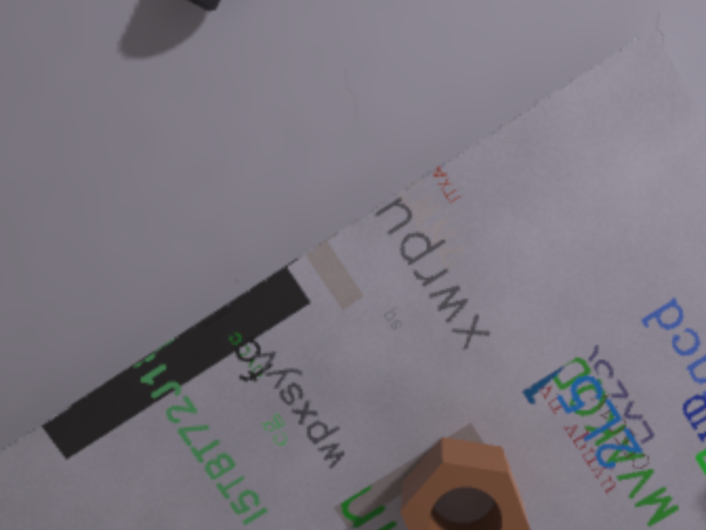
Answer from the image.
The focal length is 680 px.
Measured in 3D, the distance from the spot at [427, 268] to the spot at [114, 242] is 8.0 centimeters.
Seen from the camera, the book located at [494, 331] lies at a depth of 16.0 centimeters.
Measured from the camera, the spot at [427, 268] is 15.9 centimeters away.
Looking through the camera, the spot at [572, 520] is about 16.6 centimeters away.
